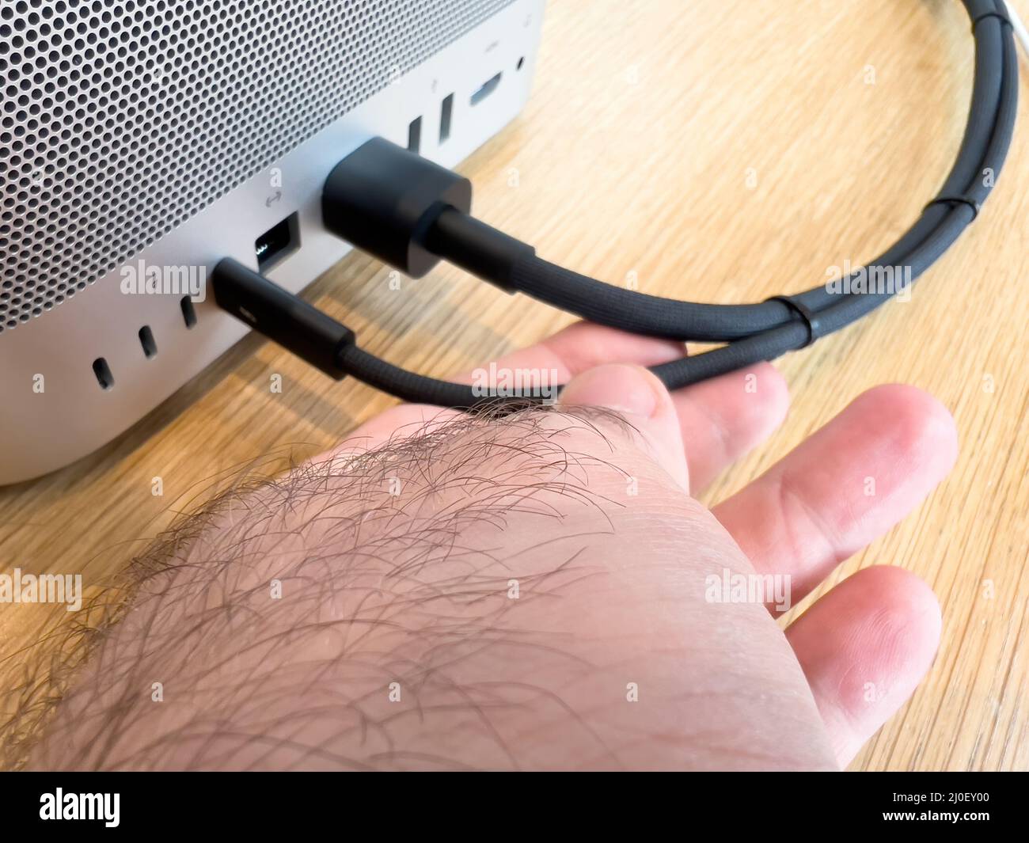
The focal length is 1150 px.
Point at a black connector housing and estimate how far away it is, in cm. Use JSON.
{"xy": [391, 203], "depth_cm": 20.2}
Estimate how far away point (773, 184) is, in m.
0.25
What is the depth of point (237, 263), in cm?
19.3
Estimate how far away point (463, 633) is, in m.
0.13
